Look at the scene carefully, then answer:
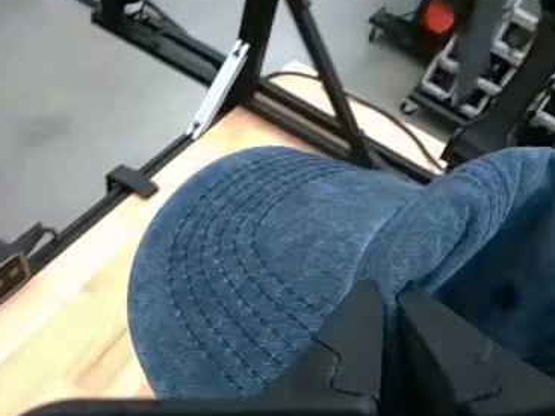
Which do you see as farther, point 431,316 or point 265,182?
point 265,182

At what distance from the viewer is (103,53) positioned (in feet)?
7.019

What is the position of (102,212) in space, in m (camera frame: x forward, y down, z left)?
(0.605, 0.006, 0.207)

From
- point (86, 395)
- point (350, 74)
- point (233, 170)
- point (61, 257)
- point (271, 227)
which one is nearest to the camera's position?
point (271, 227)

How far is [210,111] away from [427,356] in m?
0.692

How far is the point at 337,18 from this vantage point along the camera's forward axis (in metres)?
2.915

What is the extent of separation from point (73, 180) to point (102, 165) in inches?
4.40

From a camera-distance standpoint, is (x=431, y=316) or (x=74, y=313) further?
(x=74, y=313)

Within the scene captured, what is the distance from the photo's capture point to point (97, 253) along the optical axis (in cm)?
56.7

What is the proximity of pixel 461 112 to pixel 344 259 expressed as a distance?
2.516 m

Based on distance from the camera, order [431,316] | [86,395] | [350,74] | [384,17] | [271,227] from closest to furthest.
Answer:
1. [431,316]
2. [271,227]
3. [86,395]
4. [350,74]
5. [384,17]

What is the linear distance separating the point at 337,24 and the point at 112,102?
1511mm

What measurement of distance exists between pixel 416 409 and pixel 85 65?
2.222 meters

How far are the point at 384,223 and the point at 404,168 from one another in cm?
67.4

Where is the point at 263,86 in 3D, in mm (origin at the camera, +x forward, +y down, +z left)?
(815, -200, 20)

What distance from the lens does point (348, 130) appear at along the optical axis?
729mm

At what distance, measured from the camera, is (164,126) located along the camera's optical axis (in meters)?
1.936

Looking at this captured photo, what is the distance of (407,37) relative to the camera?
2.785 m

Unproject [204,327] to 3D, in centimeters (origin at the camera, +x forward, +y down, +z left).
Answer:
(12.1, 2.9, 1.7)

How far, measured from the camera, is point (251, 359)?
0.366 feet

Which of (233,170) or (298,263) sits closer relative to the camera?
(298,263)

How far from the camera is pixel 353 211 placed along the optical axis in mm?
131

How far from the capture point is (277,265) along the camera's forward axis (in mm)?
124
